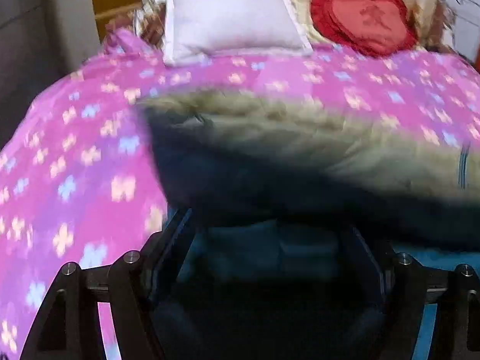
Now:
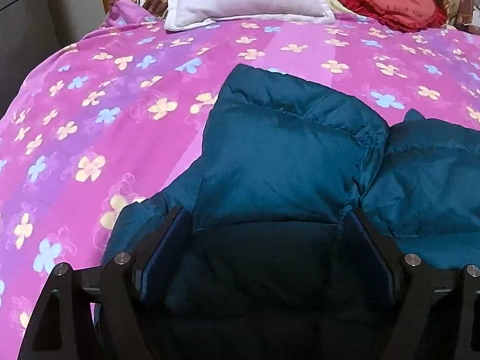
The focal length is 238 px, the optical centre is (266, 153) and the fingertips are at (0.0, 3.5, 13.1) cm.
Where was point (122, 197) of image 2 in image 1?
[159, 212]
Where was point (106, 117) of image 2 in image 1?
[127, 145]
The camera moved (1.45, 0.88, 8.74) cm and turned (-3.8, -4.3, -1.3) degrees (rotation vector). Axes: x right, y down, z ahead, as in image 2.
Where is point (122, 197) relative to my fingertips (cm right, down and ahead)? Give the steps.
Match in image 1: (159, 212)
Lens distortion: too large to triangulate
Depth by eye ≈ 17.3 cm
Right of the camera ≈ -12.3 cm
Down from the camera ≈ 3.8 cm
Offset = (right, down, depth) − fingertips = (-12.3, 3.8, 17.3) − (0.0, 3.5, 13.1) = (-12.3, 0.3, 4.2) cm
If I closed now, would that point be between the fingertips? no
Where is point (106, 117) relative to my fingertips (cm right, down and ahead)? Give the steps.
Match in image 1: (127, 145)
Lens distortion: too large to triangulate
Depth by eye ≈ 25.3 cm
Right of the camera ≈ -20.7 cm
Down from the camera ≈ -4.6 cm
Offset = (right, down, depth) − fingertips = (-20.7, -4.6, 25.3) − (0.0, 3.5, 13.1) = (-20.7, -8.1, 12.2) cm
If I closed now, would that point be between the fingertips? no
